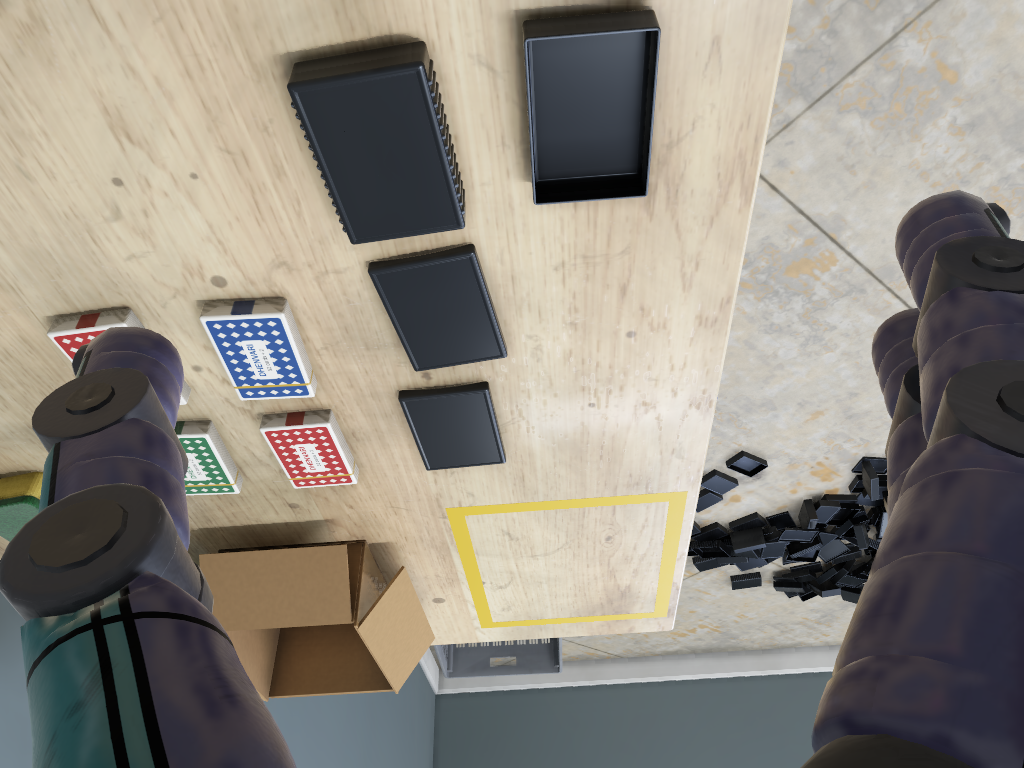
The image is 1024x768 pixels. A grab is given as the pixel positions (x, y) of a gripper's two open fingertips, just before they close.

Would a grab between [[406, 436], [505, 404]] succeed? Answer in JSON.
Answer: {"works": true}

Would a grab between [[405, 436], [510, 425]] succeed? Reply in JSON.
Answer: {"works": true}

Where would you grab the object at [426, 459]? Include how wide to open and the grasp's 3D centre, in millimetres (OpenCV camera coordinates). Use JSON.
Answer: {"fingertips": [[400, 431], [510, 419]], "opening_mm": 90, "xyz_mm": [-45, 33, 610]}

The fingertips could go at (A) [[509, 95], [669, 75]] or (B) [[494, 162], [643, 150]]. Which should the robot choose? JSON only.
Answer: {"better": "A", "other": "off_balance"}

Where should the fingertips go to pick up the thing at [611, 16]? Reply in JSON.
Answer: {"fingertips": [[622, 79], [676, 65]]}

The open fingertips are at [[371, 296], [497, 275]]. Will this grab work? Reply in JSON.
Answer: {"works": true}

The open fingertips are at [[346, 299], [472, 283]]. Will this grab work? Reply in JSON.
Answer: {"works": false, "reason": "finger_hits_object"}

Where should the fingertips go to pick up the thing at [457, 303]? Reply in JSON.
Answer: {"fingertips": [[378, 320], [507, 298]]}

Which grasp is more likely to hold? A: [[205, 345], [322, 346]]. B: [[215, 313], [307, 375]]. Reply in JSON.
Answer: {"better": "A", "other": "too_narrow"}

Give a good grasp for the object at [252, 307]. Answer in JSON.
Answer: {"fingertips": [[208, 349], [319, 344]]}

